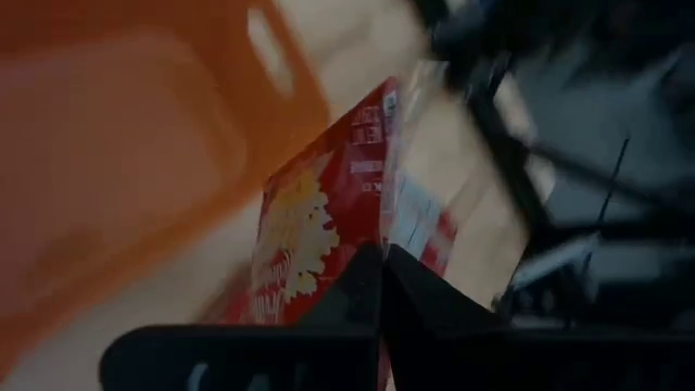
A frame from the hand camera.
(1) Check whether the surface at <413, 60> lies at a greater depth than the surface at <237, 130>.
A: Yes B: No
Solution: A
(2) At what distance from the camera does the surface at <407, 123> appear?
A: 121 centimetres B: 78 centimetres C: 50 centimetres D: 189 centimetres
Solution: C
(3) Which of the surface at <421, 284> and the surface at <463, 47> is the camera farther from?
A: the surface at <463, 47> B: the surface at <421, 284>
Solution: A
(4) Quick one: the surface at <408, 269> nearer the lens than the surface at <387, 237>?
A: Yes B: No
Solution: A
